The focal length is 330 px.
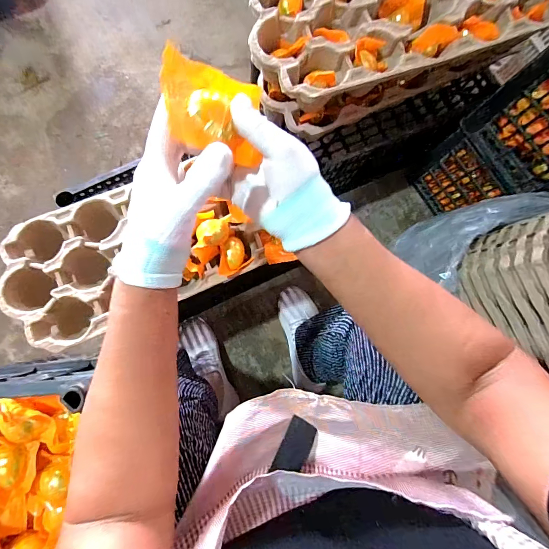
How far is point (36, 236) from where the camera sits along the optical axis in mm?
494

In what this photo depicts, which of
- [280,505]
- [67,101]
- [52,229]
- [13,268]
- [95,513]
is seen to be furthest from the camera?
[67,101]

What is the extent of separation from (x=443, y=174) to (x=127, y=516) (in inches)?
35.13

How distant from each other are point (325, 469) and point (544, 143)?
0.633 m

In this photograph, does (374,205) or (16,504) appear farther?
(374,205)

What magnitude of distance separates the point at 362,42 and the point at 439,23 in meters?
0.125

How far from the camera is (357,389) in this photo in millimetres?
423

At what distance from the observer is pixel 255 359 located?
0.816m

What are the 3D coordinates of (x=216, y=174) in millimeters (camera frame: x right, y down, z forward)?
(-44, -75, 233)

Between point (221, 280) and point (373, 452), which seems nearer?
point (373, 452)

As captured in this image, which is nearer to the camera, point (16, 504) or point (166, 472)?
point (166, 472)

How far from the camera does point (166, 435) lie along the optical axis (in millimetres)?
287

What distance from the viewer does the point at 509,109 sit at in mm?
619

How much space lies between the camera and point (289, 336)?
2.546 ft

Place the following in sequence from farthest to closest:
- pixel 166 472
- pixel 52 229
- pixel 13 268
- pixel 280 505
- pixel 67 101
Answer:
1. pixel 67 101
2. pixel 52 229
3. pixel 13 268
4. pixel 280 505
5. pixel 166 472

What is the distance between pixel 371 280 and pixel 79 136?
91.9cm

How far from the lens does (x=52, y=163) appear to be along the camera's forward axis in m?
0.810

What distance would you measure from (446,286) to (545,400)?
1.079ft

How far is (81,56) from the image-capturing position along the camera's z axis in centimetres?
86.6

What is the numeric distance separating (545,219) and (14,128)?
122.0 cm

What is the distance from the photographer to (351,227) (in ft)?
0.959

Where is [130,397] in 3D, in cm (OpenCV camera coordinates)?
(-11.9, 9.9, 26.1)

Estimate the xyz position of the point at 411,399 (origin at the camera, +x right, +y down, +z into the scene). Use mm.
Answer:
(139, 128, 375)
